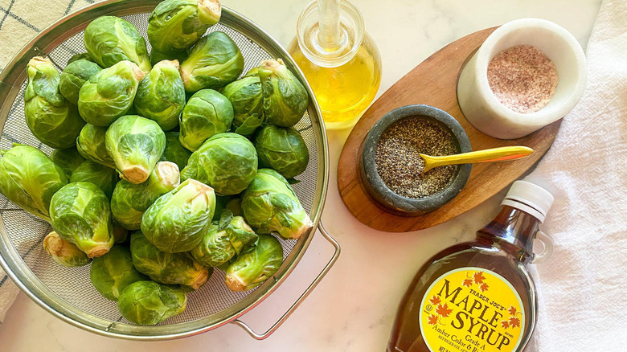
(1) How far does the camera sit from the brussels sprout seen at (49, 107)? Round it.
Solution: Maybe 19 inches.
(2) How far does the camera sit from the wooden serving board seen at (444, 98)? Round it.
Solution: Maybe 22 inches.
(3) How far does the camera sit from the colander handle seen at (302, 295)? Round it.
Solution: Maybe 20 inches.
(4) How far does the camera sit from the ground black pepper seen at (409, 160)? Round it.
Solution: Maybe 21 inches.
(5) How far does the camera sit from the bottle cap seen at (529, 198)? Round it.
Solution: Maybe 20 inches.
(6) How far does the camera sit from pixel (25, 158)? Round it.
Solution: Maybe 19 inches.
